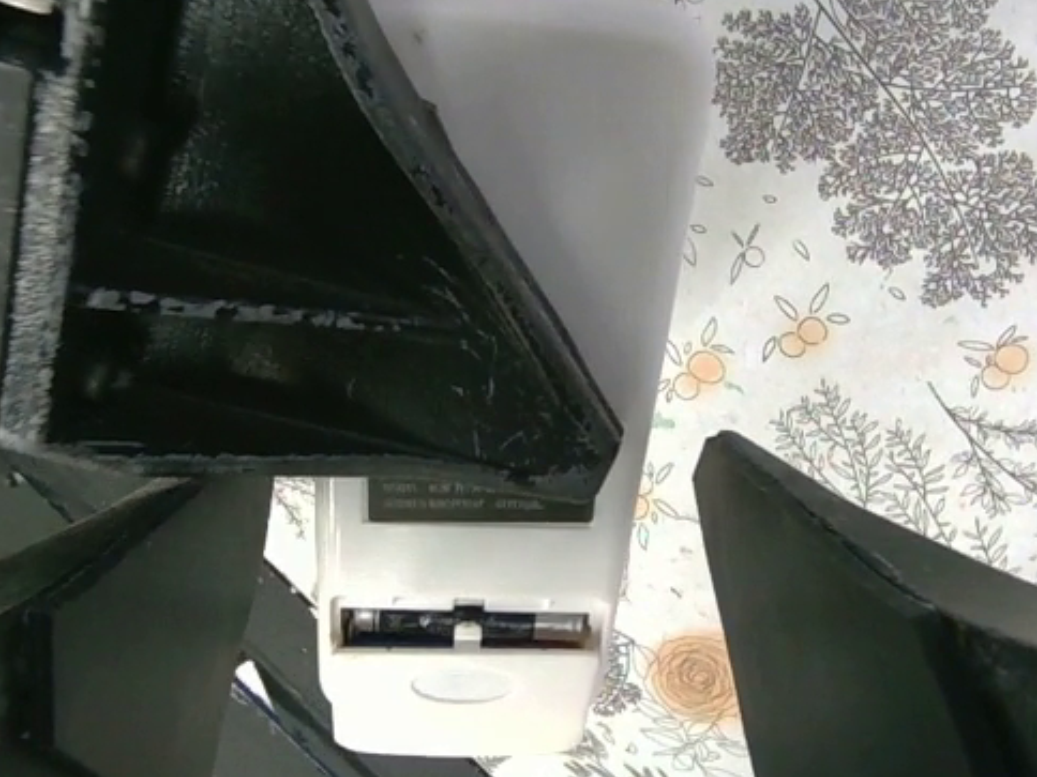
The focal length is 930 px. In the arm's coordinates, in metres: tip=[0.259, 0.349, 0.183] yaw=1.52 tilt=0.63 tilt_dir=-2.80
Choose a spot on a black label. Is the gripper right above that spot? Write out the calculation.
Black label: pixel (436, 508)
Where the gripper would land: (481, 451)
Offset right in the picture ~ -0.007 m
Offset up in the picture ~ -0.008 m
Picture right, in the arm's axes = (cos(yaw), sin(yaw)) = (cos(1.52), sin(1.52)) = (0.051, 0.999)
Picture up, in the arm's axes = (-sin(yaw), cos(yaw)) = (-0.999, 0.051)
Move = offset right * picture right + offset up * picture up = -0.007 * (0.051, 0.999) + (-0.008) * (-0.999, 0.051) = (0.008, -0.007) m
New position = tip + move = (0.259, 0.349) + (0.008, -0.007) = (0.267, 0.342) m
Distance to move = sqrt(0.008**2 + (-0.007)**2) = 0.011 m
Lined up (within 0.02 m)? 0.011 < 0.02, so yes
